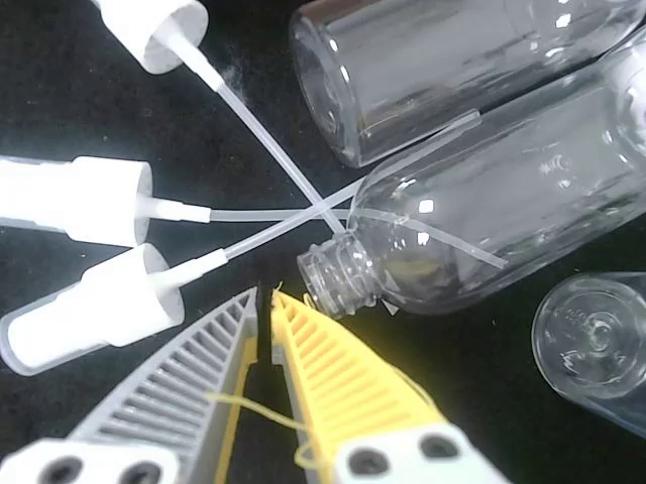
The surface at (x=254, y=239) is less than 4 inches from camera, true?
Nope.
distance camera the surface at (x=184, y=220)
7 inches.
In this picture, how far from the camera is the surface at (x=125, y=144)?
7 inches.
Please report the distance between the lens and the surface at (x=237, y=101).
7 inches.
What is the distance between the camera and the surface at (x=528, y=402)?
6 inches.
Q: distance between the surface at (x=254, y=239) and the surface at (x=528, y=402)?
5 inches.
